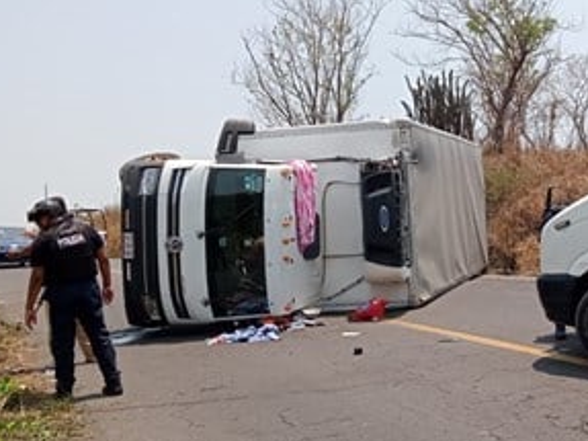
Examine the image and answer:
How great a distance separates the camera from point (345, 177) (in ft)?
42.1

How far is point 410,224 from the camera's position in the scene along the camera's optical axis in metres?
12.4

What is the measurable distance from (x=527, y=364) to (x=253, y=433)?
2.74m

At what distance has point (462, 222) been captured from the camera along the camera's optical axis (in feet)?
49.7

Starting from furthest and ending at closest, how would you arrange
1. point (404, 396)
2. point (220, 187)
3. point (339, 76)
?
1. point (339, 76)
2. point (220, 187)
3. point (404, 396)

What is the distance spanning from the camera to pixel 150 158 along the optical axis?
38.9 feet

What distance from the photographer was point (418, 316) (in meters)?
11.7

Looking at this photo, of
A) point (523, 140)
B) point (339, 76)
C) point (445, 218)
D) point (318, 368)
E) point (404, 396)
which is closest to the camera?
point (404, 396)

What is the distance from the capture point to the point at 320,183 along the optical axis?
1285 centimetres

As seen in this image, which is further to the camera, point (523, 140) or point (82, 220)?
point (523, 140)

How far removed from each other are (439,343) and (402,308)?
3214 millimetres

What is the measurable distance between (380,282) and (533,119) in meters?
19.5

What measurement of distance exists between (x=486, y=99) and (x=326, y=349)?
68.7 feet

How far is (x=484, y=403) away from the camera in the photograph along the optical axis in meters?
6.65

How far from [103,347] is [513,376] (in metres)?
3.46

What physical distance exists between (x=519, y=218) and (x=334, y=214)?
7.10 m

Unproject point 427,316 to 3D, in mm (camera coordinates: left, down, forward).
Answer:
(-1712, 1240, 11652)

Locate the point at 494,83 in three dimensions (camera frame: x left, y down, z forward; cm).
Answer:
(-653, -448, 2906)

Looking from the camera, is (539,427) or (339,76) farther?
(339,76)

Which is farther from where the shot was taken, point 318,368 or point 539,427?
point 318,368

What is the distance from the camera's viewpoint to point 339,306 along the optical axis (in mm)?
12802

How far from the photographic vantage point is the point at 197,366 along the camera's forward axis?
9.47 m

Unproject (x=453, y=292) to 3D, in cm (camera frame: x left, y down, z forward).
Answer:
(-252, 114, 1426)
